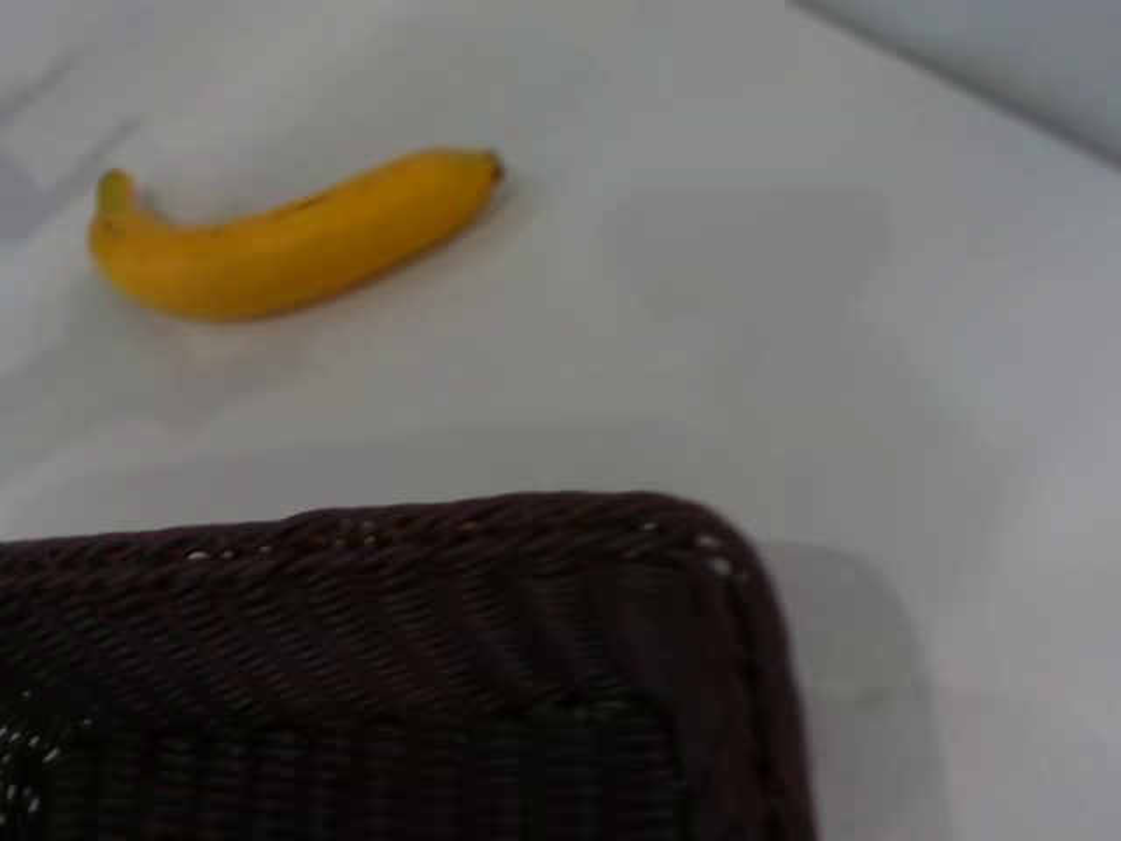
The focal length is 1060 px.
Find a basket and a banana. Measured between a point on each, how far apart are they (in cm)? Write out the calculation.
Basket: pixel (531, 666), depth: about 34.6 cm
Banana: pixel (286, 258), depth: about 44.7 cm
Gap across the image: about 18.3 cm
Depth gap = 44.7 - 34.6 = 10.1 cm
Straight-line distance = sqrt(gap across the image^2 + depth gap^2) = sqrt(18.3^2 + 10.1^2) = 20.9 cm
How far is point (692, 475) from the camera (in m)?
0.394
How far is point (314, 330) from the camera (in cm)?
46.6
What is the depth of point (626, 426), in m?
0.410
